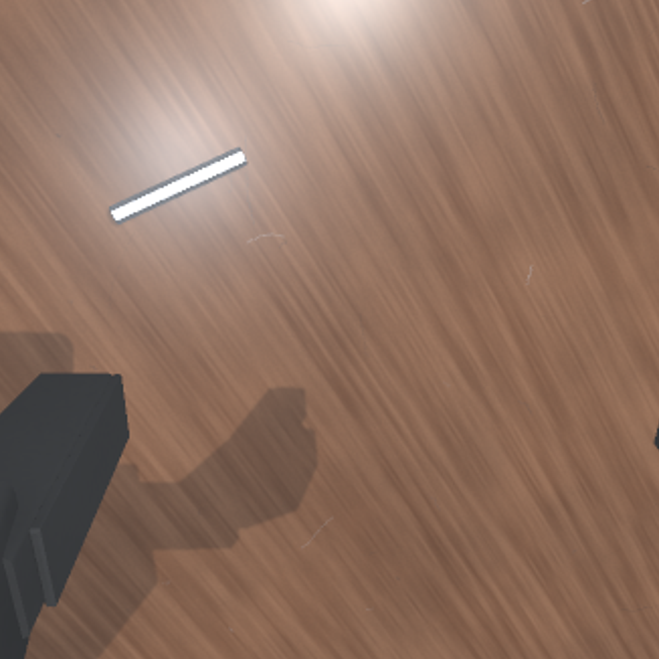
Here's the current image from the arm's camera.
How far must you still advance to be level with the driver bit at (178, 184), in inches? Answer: 4.1
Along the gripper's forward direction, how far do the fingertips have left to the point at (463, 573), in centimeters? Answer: 10.1
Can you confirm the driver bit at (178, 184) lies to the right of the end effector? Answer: No
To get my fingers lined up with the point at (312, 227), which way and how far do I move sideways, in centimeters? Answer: left: 1.0
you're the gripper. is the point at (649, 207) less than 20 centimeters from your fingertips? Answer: Yes
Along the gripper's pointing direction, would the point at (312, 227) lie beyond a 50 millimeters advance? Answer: Yes
